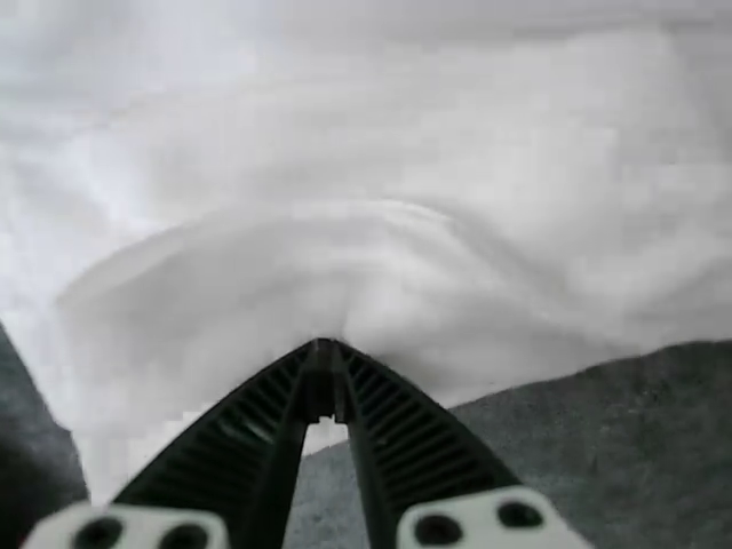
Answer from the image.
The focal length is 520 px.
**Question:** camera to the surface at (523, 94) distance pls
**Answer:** 10.8 centimeters from the camera.

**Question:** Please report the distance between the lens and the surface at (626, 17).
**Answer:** Approximately 10.1 centimeters.

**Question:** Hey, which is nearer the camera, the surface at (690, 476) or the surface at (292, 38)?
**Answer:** Looks like the surface at (292, 38).

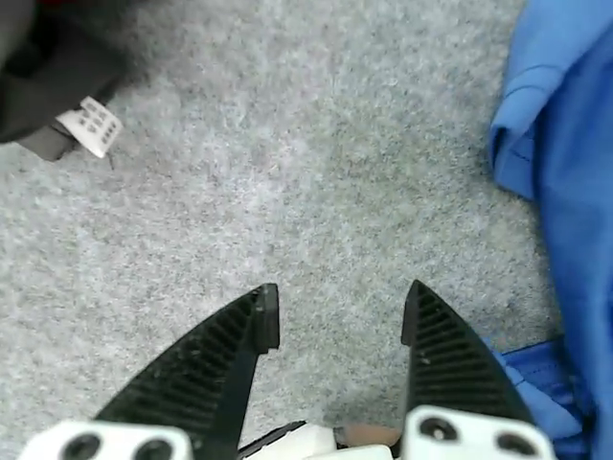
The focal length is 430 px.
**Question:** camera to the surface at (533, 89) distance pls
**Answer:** 13.4 centimeters from the camera.

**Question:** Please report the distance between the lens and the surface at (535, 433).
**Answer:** Approximately 7.2 centimeters.

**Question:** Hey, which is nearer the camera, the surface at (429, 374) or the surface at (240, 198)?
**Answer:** Looks like the surface at (429, 374).

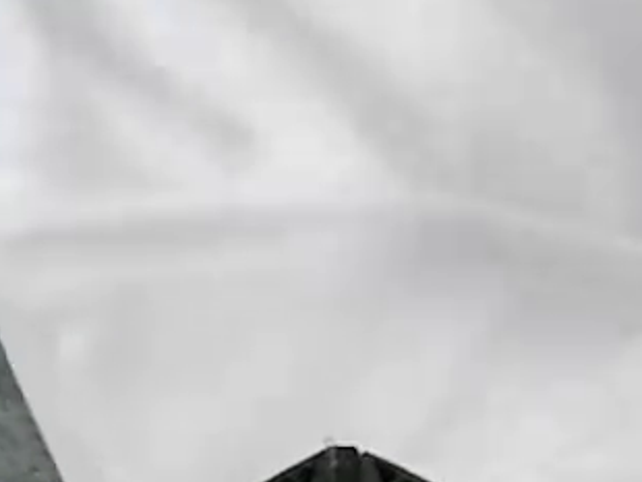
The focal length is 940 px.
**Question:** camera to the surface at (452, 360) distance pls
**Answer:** 18.3 centimeters from the camera.

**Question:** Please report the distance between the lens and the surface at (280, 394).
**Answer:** Approximately 18.7 centimeters.

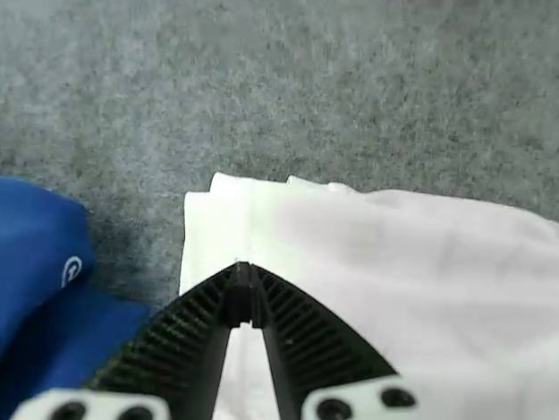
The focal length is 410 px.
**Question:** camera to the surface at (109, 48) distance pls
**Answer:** 18.5 centimeters from the camera.

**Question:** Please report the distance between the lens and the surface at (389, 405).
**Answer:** Approximately 7.6 centimeters.

